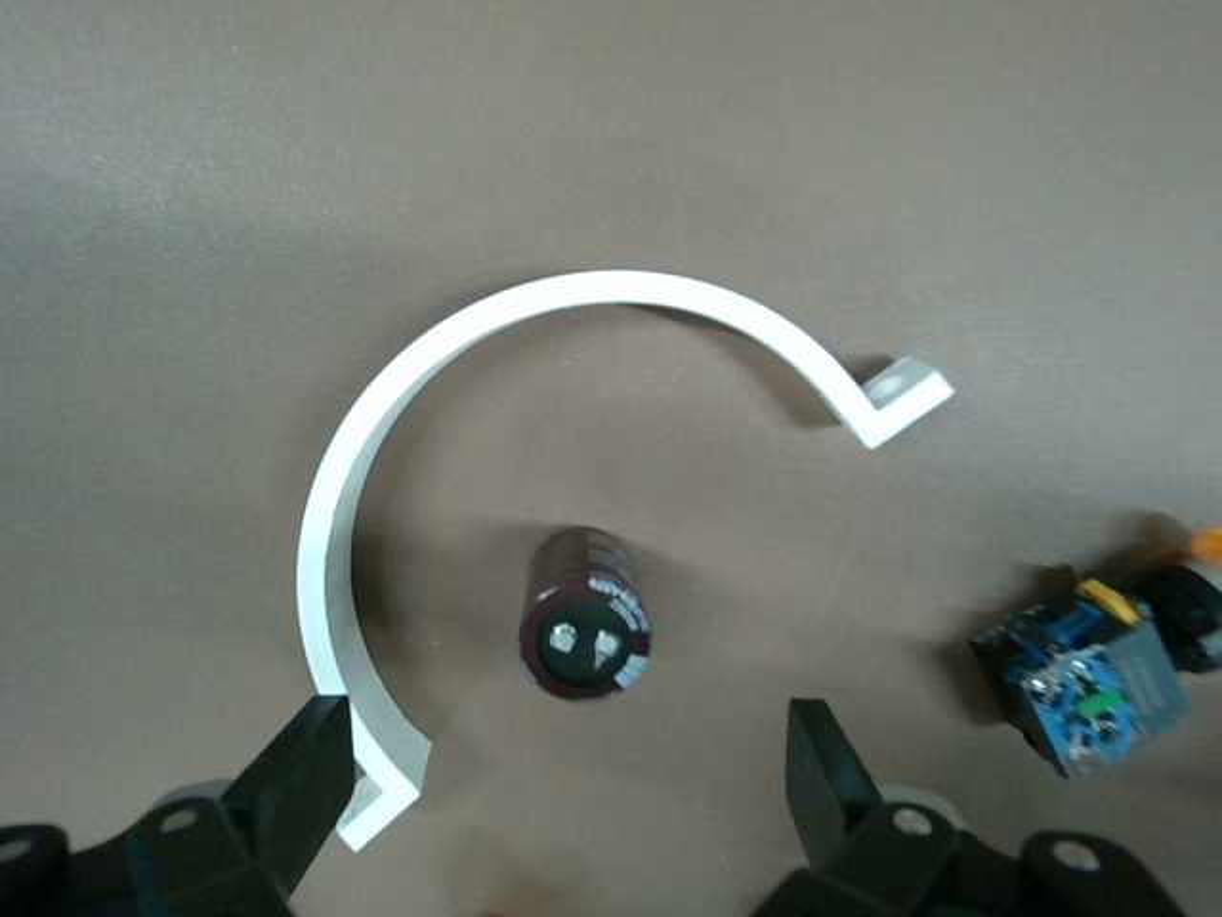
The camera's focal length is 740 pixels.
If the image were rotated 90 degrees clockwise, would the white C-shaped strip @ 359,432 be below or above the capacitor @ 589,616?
Above.
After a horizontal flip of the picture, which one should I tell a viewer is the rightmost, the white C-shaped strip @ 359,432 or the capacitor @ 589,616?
The white C-shaped strip.
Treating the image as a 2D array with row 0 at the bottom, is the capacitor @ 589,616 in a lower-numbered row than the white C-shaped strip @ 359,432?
Yes.
